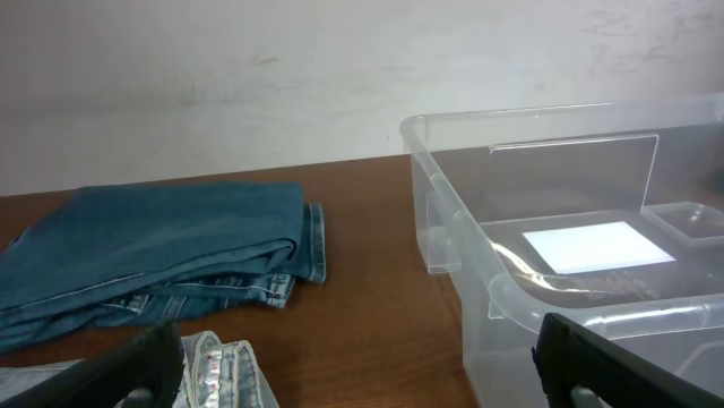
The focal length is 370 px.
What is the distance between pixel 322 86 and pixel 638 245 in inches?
18.00

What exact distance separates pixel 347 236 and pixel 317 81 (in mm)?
265

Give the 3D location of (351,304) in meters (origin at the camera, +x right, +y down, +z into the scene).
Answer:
(-0.012, 0.091, 0.338)

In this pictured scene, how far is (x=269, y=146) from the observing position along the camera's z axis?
0.60 m

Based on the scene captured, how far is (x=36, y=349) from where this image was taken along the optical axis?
295mm

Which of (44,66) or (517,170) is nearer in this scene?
(517,170)

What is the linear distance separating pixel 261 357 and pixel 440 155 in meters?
0.25

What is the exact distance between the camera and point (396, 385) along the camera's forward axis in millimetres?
265

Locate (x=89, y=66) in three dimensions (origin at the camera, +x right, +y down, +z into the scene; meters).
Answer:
(-0.382, -0.193, 0.506)

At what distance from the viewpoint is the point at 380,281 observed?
36.4cm

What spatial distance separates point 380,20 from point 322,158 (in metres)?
0.23

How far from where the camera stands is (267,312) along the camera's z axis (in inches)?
13.09

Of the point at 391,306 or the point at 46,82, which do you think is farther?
the point at 46,82

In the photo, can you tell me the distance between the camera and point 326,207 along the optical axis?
0.49m

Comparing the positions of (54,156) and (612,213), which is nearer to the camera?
(612,213)

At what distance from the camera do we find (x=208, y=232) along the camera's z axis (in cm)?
36.8

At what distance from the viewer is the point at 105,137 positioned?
55.2 cm
